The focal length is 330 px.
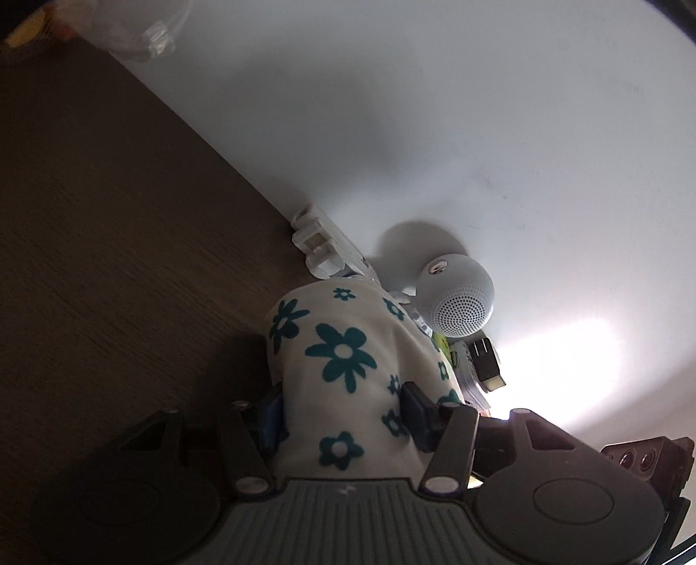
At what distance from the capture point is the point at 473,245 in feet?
0.958

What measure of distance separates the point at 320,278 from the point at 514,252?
0.651ft

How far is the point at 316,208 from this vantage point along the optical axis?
0.852 feet

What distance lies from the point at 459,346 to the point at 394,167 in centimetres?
24.2

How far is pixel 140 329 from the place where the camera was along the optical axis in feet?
0.383

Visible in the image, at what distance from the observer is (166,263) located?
0.143m

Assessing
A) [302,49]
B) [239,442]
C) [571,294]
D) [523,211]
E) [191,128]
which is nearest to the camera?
[239,442]

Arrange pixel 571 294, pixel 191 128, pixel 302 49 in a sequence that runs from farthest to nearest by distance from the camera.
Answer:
pixel 571 294
pixel 191 128
pixel 302 49

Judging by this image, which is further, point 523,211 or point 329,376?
point 523,211

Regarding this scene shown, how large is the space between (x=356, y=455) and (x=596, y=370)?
0.572 m

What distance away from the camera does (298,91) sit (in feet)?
0.630

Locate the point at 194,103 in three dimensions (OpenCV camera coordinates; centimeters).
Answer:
(-11.6, -15.8, 18.8)

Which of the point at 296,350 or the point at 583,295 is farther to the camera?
the point at 583,295

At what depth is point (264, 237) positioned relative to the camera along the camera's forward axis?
228 millimetres

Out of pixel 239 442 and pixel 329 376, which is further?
pixel 329 376

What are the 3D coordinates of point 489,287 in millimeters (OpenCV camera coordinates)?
(130, -23, 279)

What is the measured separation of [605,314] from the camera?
0.366m

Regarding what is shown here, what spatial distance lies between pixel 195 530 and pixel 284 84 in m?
0.249

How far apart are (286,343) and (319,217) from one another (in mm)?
158

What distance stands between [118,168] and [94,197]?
0.030m

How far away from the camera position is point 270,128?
21.1 cm

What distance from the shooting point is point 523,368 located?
42.4cm

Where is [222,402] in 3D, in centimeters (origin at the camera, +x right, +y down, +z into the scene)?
(-5.8, 4.2, 13.9)
